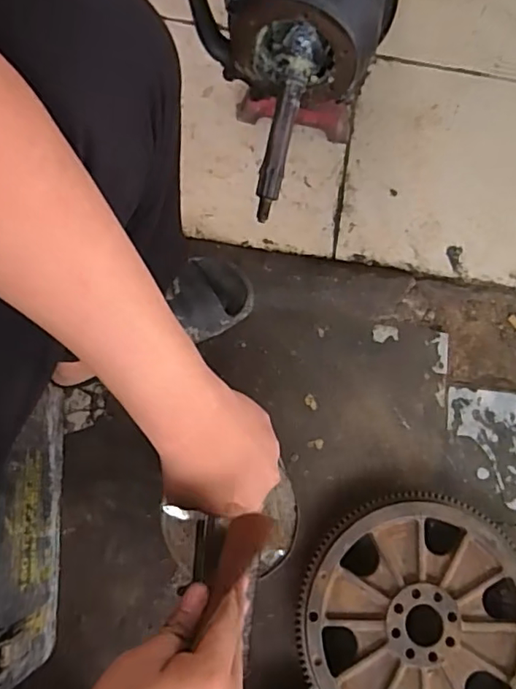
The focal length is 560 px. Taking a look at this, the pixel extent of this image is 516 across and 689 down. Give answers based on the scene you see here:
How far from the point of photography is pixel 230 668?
0.308 metres

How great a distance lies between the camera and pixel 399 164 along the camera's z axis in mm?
890

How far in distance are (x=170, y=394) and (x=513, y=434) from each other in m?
0.601

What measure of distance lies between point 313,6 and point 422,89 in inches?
17.72

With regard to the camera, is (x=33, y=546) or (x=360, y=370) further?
(x=360, y=370)

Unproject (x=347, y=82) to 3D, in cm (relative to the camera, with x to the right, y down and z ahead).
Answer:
(9.9, -28.9, 61.5)

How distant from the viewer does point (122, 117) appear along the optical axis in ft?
1.195

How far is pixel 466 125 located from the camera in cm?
90.5

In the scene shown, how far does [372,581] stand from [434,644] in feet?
0.339

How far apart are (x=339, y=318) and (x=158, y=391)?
49.6cm

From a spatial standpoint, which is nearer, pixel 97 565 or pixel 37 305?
pixel 37 305

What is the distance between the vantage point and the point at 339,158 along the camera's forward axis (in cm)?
89.8

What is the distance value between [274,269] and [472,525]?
449 millimetres

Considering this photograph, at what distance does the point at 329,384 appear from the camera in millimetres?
802

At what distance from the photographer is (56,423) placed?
75.3cm

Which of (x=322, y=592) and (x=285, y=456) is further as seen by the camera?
(x=285, y=456)

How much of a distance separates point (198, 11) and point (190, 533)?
0.593 meters

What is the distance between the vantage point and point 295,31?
595 millimetres

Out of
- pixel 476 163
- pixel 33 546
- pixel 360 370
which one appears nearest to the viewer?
pixel 33 546

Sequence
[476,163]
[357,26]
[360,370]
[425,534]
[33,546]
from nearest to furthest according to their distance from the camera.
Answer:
[357,26]
[33,546]
[425,534]
[360,370]
[476,163]

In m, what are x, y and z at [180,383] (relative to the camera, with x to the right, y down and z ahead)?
(-0.050, 0.025, 0.366)

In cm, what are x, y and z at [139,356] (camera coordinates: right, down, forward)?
(-7.3, 0.7, 34.8)

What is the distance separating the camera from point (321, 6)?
537 mm
